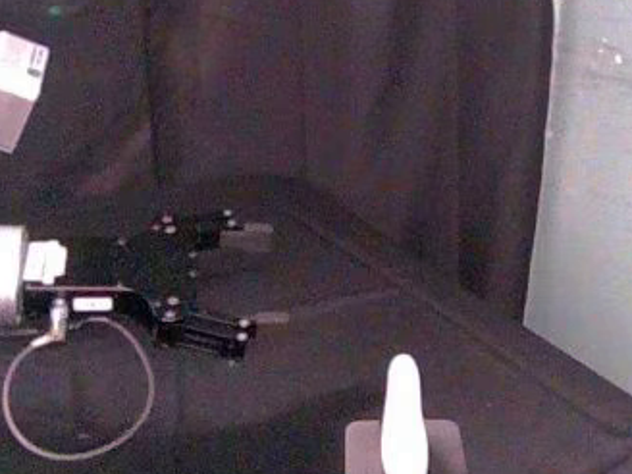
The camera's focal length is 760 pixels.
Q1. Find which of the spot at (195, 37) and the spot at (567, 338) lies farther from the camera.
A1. the spot at (567, 338)

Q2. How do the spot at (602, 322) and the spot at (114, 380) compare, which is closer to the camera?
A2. the spot at (114, 380)

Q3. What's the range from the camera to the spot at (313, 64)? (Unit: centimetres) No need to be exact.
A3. 93 centimetres

